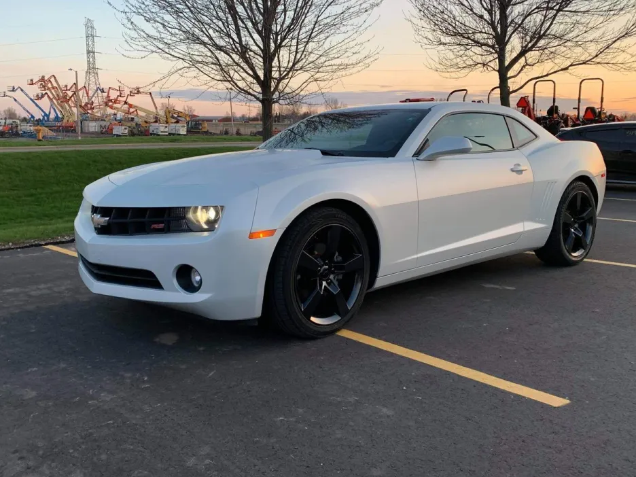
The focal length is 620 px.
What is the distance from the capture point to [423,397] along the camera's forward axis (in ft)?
9.78

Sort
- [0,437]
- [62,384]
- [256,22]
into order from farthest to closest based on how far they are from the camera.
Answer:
[256,22] → [62,384] → [0,437]

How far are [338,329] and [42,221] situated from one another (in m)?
9.81

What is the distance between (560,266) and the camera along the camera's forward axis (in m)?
5.61

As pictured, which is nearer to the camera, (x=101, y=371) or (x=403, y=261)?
(x=101, y=371)

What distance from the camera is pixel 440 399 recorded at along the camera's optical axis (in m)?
2.96

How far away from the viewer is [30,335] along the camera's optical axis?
153 inches

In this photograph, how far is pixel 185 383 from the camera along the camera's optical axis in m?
3.15

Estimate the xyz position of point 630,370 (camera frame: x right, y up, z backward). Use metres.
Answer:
(1.66, -0.70, -3.28)

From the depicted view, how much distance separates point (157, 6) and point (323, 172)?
808 cm

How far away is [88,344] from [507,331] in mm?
2589

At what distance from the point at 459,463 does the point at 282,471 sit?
685mm

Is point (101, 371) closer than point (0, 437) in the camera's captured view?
No

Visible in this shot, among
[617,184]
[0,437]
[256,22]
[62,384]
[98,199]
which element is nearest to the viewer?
[0,437]

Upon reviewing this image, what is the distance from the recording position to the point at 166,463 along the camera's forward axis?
2.41 metres

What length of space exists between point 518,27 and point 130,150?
557 inches

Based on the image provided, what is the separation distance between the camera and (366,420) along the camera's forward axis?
9.04 feet

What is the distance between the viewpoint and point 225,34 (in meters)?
10.7

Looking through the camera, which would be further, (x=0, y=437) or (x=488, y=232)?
(x=488, y=232)

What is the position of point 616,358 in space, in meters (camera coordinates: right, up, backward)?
(1.67, -0.67, -3.44)

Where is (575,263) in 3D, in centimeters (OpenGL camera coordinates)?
(238, -23, -567)

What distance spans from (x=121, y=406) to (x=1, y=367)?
944 mm

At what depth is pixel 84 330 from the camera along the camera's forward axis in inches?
156
